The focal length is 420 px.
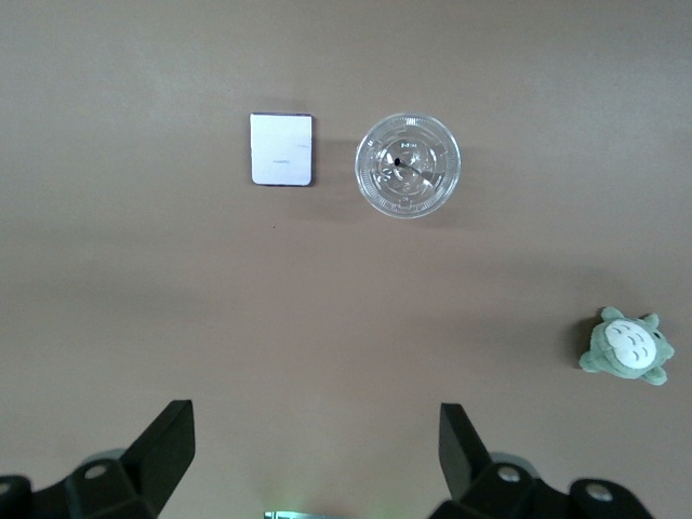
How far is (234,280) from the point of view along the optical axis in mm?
576

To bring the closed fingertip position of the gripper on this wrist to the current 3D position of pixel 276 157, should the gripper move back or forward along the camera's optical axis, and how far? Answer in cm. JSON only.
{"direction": "forward", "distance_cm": 35.9}

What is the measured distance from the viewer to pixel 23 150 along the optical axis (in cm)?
54.4

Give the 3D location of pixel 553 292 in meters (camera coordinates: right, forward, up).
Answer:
(0.276, 0.563, -0.042)

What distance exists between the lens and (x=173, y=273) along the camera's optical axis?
576 millimetres

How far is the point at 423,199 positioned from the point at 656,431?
0.534m

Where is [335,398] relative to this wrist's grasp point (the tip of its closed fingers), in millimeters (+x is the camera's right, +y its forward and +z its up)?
(-8, 450, -142)

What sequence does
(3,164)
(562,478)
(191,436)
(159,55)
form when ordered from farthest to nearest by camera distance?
(562,478) → (3,164) → (159,55) → (191,436)

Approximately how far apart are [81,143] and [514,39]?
55.6 cm

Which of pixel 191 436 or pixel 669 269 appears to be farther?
pixel 669 269

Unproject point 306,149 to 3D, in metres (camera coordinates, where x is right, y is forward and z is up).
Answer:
(-0.052, 0.520, 0.139)

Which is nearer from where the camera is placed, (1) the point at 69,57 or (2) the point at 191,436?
(2) the point at 191,436

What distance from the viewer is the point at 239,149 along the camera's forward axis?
0.534 meters

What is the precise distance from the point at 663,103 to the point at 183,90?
0.587 metres

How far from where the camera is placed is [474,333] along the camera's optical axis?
58.2cm

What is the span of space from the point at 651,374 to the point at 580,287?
13.5 cm

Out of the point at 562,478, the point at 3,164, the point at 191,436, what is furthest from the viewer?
the point at 562,478

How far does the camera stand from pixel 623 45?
1.601 feet

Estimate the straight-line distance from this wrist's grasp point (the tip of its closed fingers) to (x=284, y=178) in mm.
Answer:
406

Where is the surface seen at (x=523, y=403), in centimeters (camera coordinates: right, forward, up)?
(25.5, 60.6, -20.8)

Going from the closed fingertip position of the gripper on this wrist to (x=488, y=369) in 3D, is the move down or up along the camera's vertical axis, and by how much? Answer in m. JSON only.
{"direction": "down", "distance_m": 0.094}

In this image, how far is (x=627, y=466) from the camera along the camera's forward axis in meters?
0.625

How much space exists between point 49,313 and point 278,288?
0.338m

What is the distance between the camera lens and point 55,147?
54.1cm

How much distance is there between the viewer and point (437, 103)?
0.511 m

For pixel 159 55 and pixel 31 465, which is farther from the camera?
pixel 31 465

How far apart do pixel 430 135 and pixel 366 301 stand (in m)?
0.258
